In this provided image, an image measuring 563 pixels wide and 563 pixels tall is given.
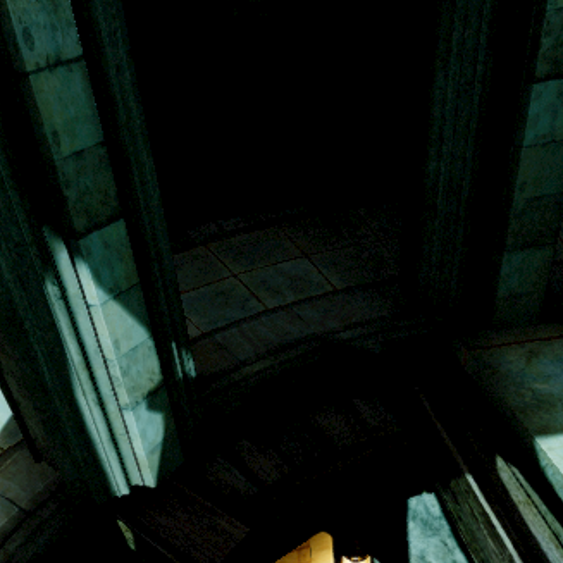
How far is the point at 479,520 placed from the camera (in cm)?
383

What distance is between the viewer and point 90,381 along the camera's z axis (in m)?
3.18

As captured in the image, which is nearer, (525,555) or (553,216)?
(525,555)

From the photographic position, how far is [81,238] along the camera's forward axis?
283 cm

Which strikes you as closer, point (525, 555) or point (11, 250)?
point (11, 250)

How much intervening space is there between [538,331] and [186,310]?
3195 mm

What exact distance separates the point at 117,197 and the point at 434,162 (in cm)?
265

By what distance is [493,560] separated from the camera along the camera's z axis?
367 cm

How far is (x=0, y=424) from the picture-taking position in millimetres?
4329

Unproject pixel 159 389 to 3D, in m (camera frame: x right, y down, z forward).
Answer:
(-0.83, 0.73, 3.55)

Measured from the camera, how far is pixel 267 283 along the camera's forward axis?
621cm

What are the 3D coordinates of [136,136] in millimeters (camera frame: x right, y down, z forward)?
(-867, -822, 3275)

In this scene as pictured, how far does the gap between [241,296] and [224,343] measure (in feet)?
2.90

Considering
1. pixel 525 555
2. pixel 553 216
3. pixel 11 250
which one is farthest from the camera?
pixel 553 216

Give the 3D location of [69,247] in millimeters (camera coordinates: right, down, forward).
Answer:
(-1144, -183, 2855)

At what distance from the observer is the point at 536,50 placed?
4.18 m

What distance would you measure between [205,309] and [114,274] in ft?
9.16

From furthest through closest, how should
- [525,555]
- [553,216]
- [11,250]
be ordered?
[553,216] → [525,555] → [11,250]

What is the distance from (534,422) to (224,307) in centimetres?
297

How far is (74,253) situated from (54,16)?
1.08 metres

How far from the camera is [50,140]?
2.59 metres

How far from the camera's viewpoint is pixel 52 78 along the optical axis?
2.55 meters

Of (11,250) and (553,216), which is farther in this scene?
(553,216)
